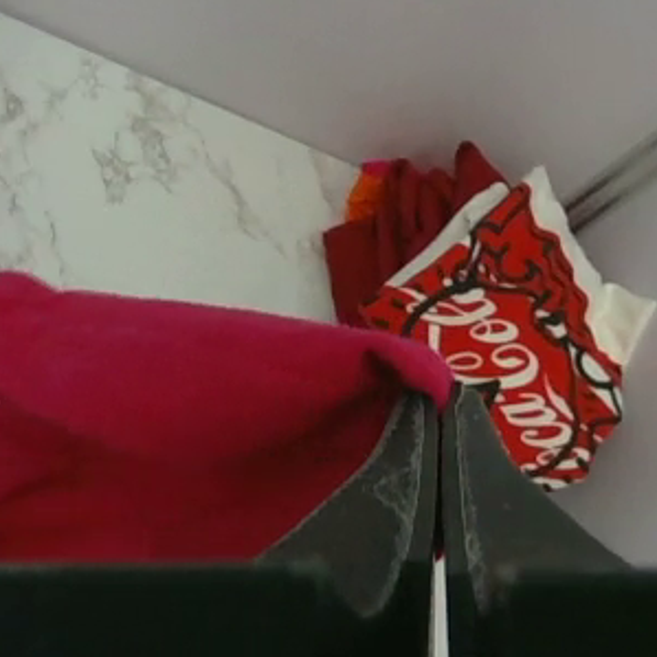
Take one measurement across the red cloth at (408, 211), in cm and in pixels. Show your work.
Actual size: about 17.2 cm
Edges: (332, 288), (473, 146)
Size in pixels = sqrt((473 - 332)^2 + (288 - 146)^2) = 200 px
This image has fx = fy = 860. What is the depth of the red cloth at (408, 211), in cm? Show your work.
Depth = focal length * actual size / size in pixels = 860 * 17.2 / 200 = 74.0 cm
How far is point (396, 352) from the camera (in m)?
0.14
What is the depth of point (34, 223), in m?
0.58
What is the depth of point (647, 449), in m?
0.71
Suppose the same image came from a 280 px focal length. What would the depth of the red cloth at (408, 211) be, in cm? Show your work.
Depth = focal length * actual size / size in pixels = 280 * 17.2 / 200 = 24.1 cm
